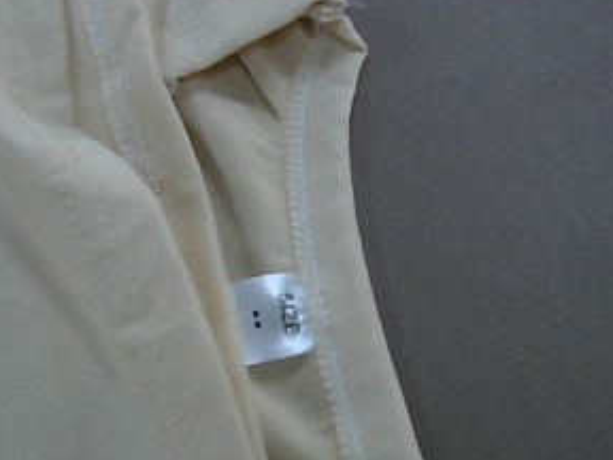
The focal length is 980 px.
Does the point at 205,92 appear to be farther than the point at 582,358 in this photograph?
Yes

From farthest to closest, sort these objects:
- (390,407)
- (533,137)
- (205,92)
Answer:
(205,92) > (533,137) > (390,407)

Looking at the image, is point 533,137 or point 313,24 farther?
point 313,24

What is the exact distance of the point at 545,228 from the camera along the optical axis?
223 mm

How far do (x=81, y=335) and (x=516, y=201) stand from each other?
104 millimetres

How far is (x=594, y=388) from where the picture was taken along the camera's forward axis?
202 mm

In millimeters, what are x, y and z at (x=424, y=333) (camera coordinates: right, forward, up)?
(26, 216, -23)

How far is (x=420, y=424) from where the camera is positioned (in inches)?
8.08

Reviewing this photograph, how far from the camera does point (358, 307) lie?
0.715 ft

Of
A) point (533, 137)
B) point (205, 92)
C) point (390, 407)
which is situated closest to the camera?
point (390, 407)

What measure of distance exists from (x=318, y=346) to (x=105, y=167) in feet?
0.228

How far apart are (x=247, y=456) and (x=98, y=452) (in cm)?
3.3

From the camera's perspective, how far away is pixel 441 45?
10.00 inches

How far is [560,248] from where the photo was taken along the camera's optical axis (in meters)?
0.220

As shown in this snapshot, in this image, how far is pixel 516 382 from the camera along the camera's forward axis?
206 millimetres

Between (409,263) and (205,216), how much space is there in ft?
0.165

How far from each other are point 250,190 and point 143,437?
64mm

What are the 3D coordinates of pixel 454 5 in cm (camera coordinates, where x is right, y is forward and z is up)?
(3.8, 26.0, 5.8)

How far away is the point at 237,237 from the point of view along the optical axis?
0.770ft

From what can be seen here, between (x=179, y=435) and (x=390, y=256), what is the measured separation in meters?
0.063

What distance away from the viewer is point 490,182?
231 millimetres

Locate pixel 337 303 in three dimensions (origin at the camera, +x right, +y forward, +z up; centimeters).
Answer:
(0.7, 21.9, -1.6)

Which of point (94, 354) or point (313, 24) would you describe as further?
point (313, 24)
